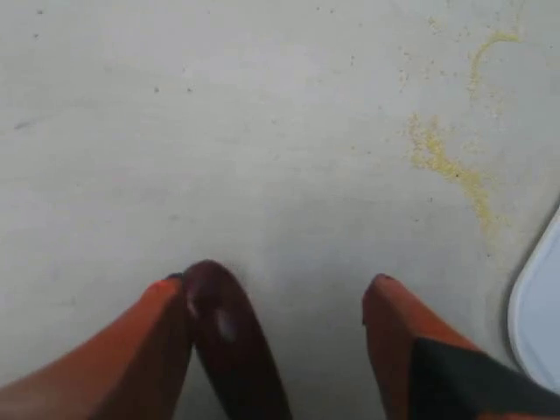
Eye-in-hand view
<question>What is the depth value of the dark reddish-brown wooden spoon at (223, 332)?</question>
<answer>117 mm.</answer>
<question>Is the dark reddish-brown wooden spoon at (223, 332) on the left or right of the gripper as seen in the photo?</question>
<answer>Left.</answer>
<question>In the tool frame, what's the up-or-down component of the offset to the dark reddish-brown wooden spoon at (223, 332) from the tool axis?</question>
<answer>Down: 6 mm.</answer>
